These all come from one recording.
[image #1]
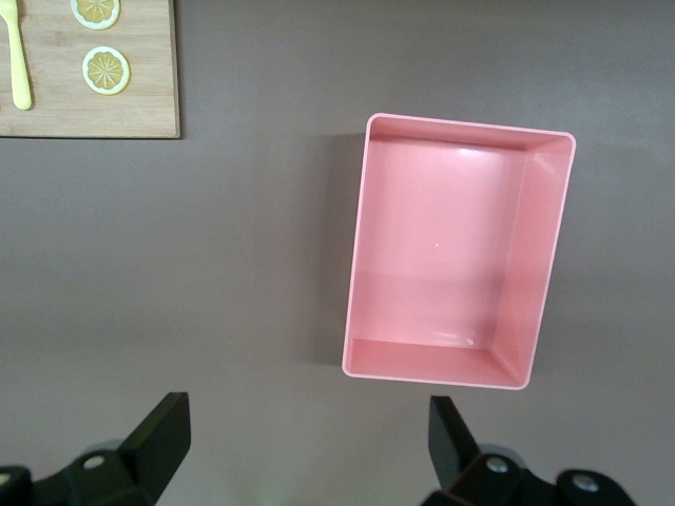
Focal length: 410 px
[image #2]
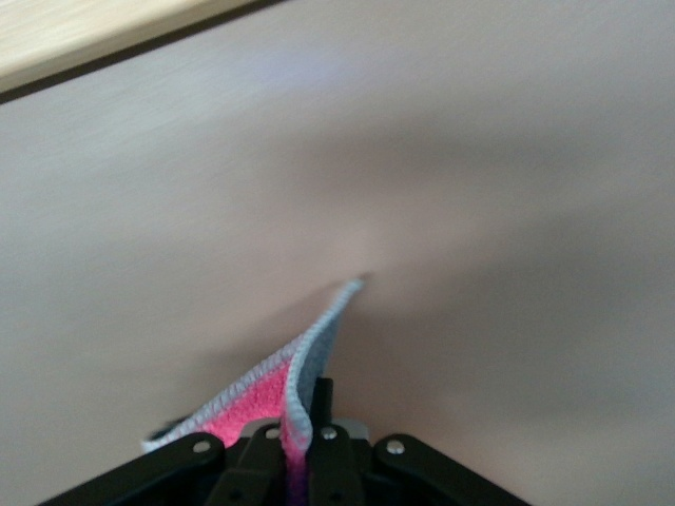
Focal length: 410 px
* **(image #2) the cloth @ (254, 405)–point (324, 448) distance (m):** 0.054
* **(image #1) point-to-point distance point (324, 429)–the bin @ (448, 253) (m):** 0.335
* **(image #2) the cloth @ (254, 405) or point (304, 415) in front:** point (304, 415)
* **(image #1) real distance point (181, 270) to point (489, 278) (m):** 0.447
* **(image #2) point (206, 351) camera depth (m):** 0.168
